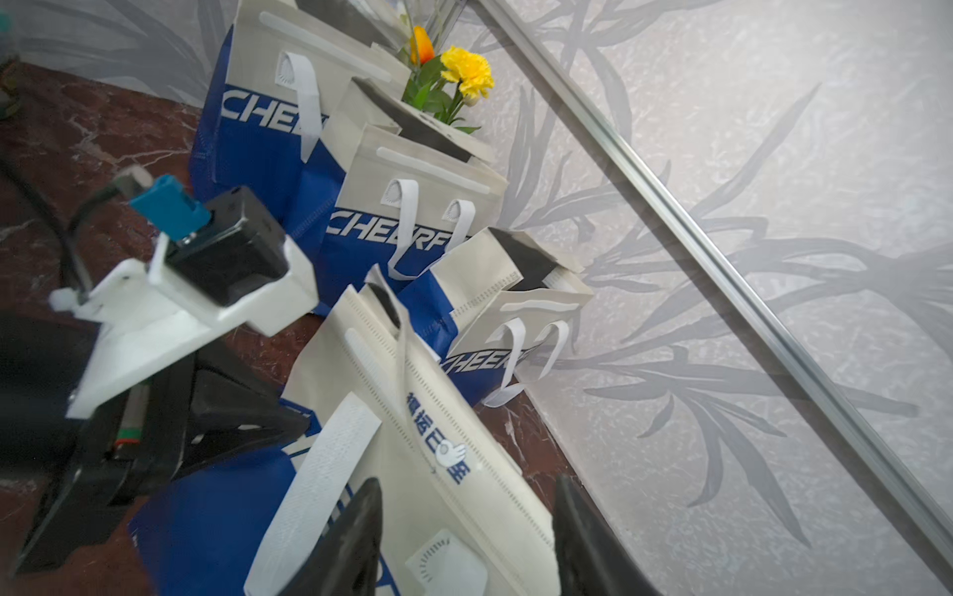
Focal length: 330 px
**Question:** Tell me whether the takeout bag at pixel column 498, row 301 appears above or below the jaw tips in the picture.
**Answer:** In the picture, the takeout bag at pixel column 498, row 301 is above the jaw tips.

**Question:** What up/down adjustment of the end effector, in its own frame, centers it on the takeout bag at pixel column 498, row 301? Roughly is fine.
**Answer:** It's 4 cm down.

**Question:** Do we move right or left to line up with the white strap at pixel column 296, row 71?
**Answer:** Left, that's it.

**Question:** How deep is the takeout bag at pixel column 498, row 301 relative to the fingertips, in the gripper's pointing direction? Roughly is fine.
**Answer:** About 19 cm, forward only.

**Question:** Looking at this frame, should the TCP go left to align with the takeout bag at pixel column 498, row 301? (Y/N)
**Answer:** N

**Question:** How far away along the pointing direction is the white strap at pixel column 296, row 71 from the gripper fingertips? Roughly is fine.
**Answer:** 35 cm ahead.

